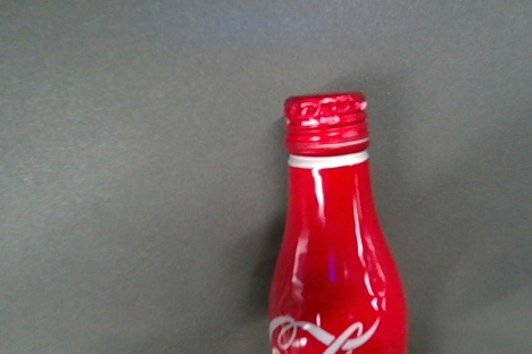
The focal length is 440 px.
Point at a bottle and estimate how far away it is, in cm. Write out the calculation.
Position in the image: (338, 321)
Edges: (270, 295), (402, 294)
Apparent size = sqrt((402 - 270)^2 + (295 - 294)^2) = 132 px
Physical size ≈ 4.5 cm
Distance from the camera = focal length * physical size / apparent size = 440 * 4.5 / 132 = 15.0 cm
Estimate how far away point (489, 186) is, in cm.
17.7
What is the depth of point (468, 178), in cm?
17.6
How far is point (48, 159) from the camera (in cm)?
16.9
